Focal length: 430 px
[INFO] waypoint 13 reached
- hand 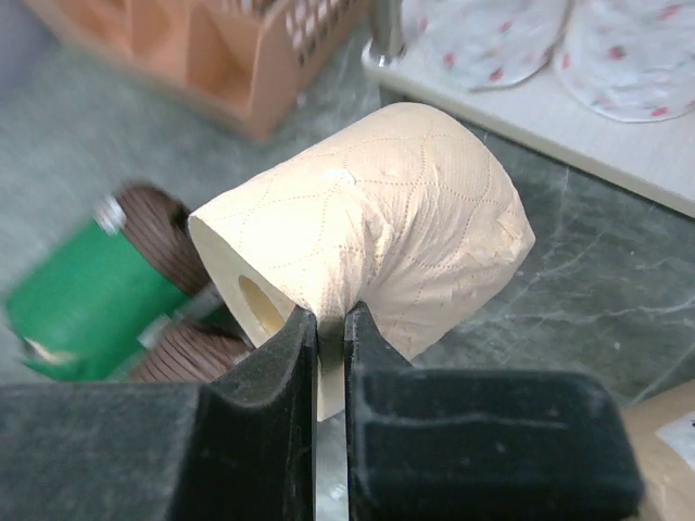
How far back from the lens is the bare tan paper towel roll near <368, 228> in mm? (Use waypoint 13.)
145 mm.
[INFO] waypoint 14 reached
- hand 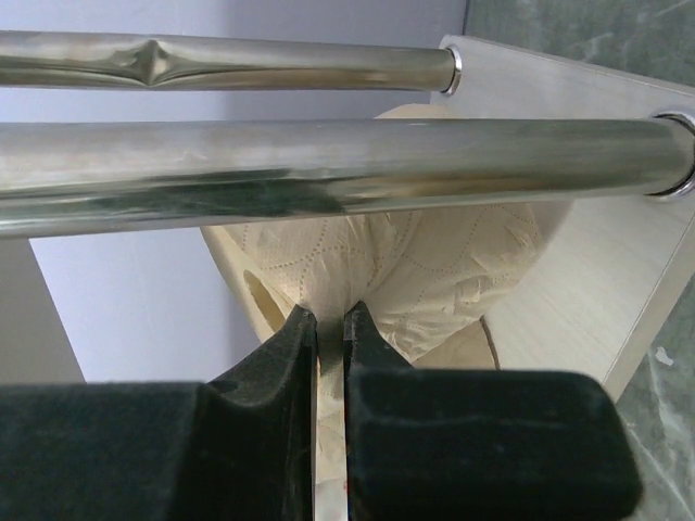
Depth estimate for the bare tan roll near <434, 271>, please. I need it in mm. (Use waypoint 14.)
164 mm.
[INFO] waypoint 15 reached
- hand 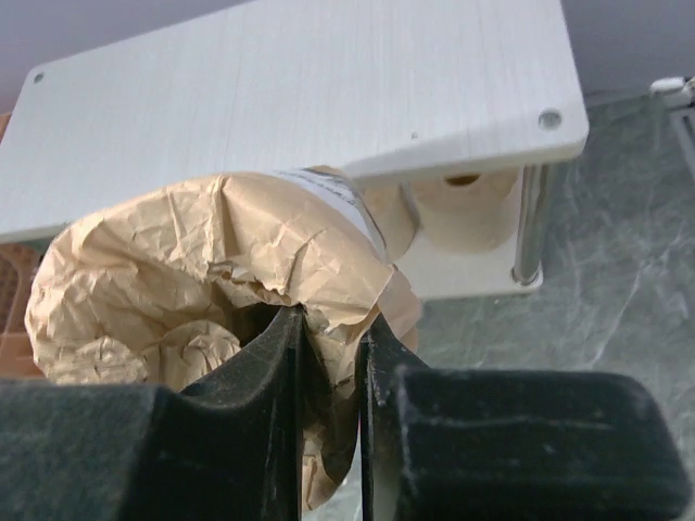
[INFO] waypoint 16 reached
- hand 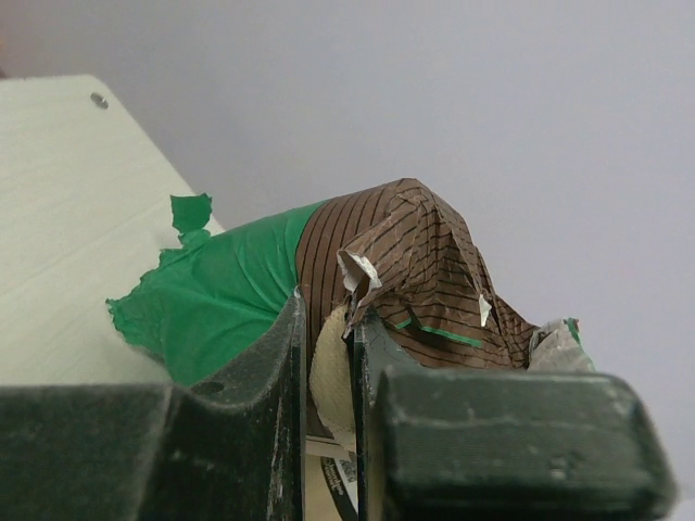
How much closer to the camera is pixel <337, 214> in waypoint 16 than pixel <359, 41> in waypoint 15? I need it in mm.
165 mm.
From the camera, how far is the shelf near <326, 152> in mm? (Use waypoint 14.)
103 mm.
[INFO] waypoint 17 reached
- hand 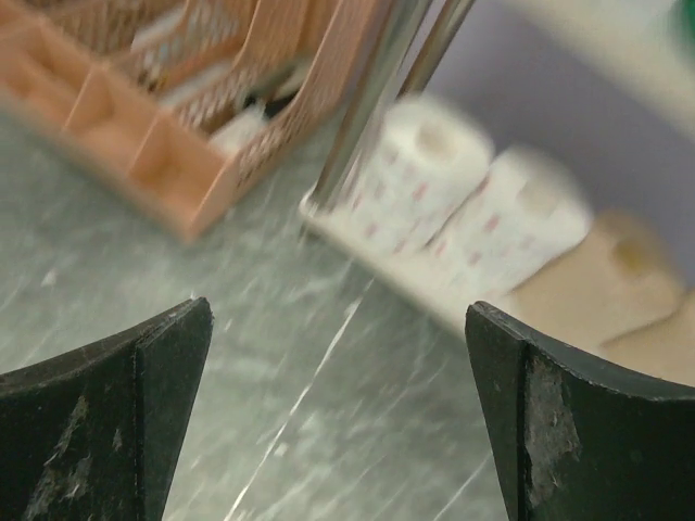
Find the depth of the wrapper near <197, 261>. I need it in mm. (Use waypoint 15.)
115 mm.
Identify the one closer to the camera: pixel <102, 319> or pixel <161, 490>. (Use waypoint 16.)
Pixel <161, 490>.
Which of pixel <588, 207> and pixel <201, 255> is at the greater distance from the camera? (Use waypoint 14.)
Pixel <201, 255>.
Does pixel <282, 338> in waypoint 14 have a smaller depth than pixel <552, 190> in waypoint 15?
Yes.
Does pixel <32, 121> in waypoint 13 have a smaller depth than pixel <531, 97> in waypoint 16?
No.
